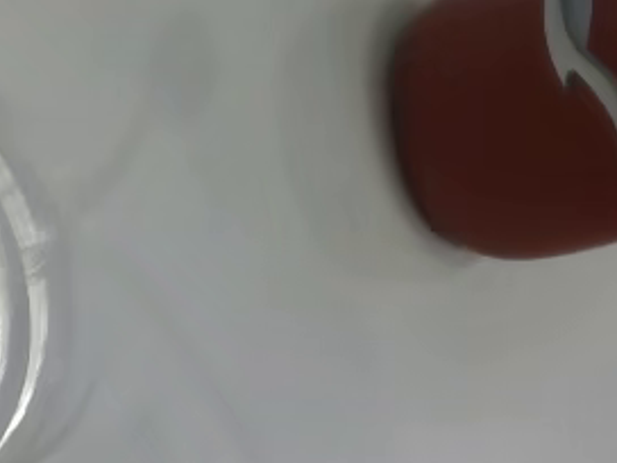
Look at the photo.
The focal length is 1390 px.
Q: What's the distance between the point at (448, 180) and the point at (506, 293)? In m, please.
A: About 0.082 m, straight-line.
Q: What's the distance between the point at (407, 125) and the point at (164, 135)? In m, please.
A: About 0.111 m, straight-line.
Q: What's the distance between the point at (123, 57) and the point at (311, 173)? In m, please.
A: About 0.081 m, straight-line.
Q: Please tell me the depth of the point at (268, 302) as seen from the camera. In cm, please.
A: Its depth is about 37.1 cm.
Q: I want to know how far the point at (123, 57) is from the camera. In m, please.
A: Approximately 0.337 m.
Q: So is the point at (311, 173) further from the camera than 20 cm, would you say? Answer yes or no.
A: Yes.
